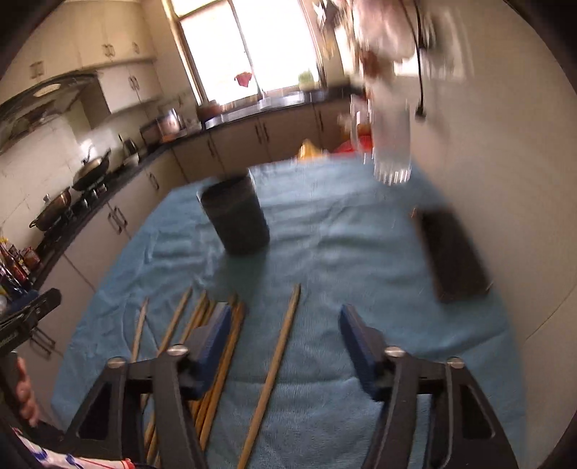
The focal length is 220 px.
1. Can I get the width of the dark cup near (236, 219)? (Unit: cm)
7.1 cm.
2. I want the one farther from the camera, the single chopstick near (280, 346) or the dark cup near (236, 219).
The dark cup.
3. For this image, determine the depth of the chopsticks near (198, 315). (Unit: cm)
26.3 cm.
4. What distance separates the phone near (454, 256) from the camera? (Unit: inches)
8.8 in.
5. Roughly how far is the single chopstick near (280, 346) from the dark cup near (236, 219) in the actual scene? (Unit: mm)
169 mm.
